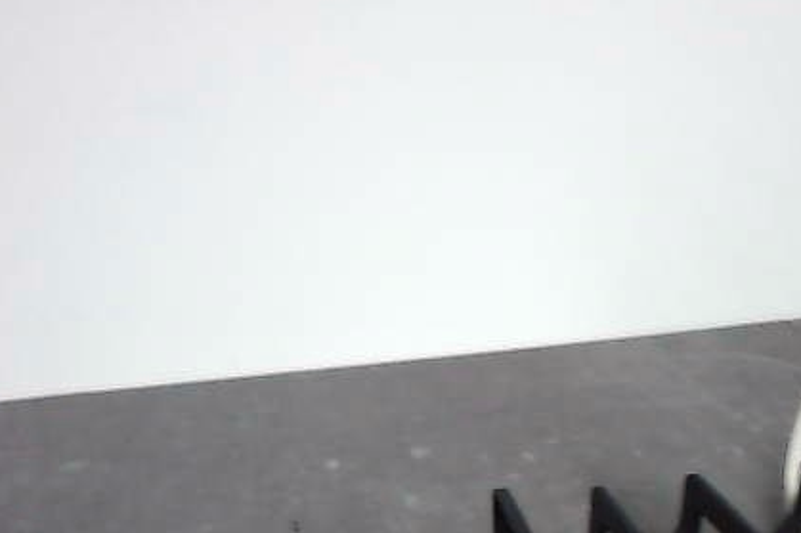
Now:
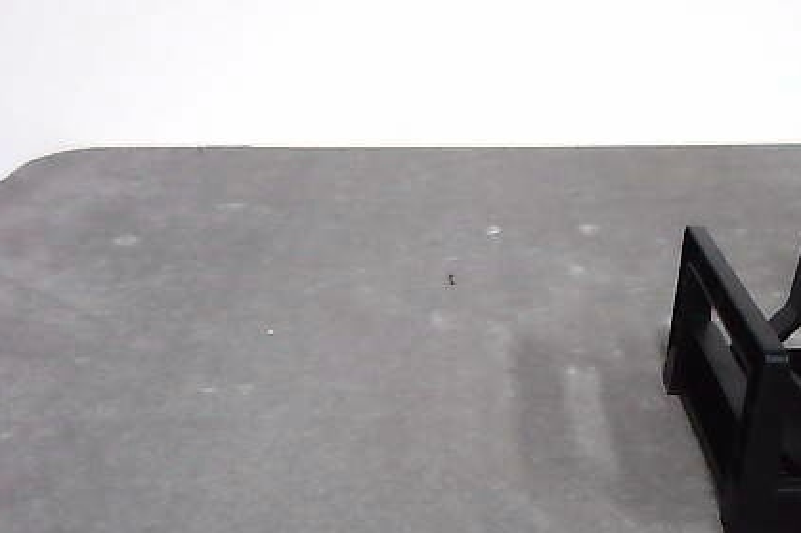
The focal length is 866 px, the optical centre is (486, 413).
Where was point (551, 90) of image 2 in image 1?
[374, 316]
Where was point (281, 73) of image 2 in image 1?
[115, 324]
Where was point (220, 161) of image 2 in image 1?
[58, 413]
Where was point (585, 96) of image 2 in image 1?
[406, 318]
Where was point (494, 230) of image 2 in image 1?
[332, 464]
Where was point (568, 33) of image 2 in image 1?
[384, 268]
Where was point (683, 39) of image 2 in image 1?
[485, 264]
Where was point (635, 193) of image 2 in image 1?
[459, 409]
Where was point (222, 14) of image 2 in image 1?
[52, 277]
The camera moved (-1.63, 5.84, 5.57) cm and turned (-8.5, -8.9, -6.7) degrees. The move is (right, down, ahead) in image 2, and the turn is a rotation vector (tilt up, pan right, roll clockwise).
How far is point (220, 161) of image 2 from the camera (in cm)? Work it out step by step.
In image 1: (58, 413)
Lens distortion: small
Without the rotation = (58, 413) rotated by (8.5, 8.9, 6.7) degrees = (220, 247)
Disparity in y = 247 - 161 = 86 px
Pixels from centre = 247 - 413 = -166 px
Depth = (focal length · move down - pixels from centre · move ahead) / disparity = (866 · 5.84 - (-166) · 5.57) / 86 = (5057.44 - (-924.62)) / 86 = 5982.06 / 86 = 69.6 cm
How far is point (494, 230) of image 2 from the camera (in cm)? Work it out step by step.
In image 1: (332, 464)
Lens distortion: small
Without the rotation = (332, 464) rotated by (8.5, 8.9, 6.7) degrees = (470, 325)
Disparity in y = 325 - 230 = 95 px
Pixels from centre = 325 - 413 = -88 px
Depth = (focal length · move down - pixels from centre · move ahead) / disparity = (866 · 5.84 - (-88) · 5.57) / 95 = (5057.44 - (-490.16)) / 95 = 5547.6 / 95 = 58.4 cm
